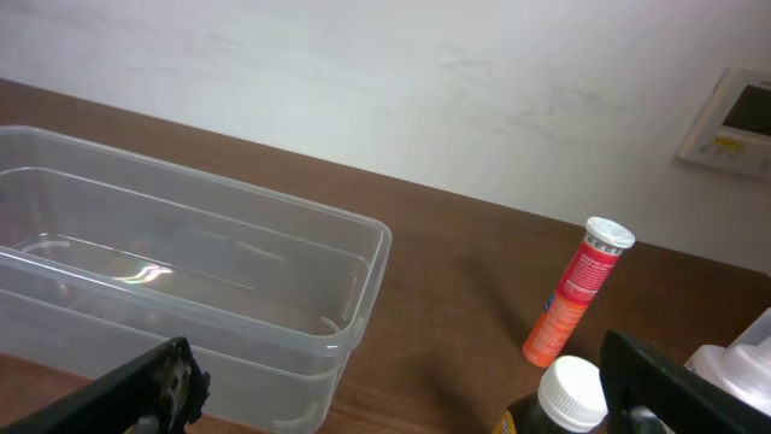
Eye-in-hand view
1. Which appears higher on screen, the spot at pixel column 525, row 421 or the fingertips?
the fingertips
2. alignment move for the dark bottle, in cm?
right by 8.2 centimetres and down by 8.4 centimetres
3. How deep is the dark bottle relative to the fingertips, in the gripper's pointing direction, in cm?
5.4 centimetres
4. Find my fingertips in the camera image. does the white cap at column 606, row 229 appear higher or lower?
higher
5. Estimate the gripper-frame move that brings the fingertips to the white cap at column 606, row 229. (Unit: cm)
right by 16.0 centimetres, down by 5.4 centimetres and forward by 18.0 centimetres
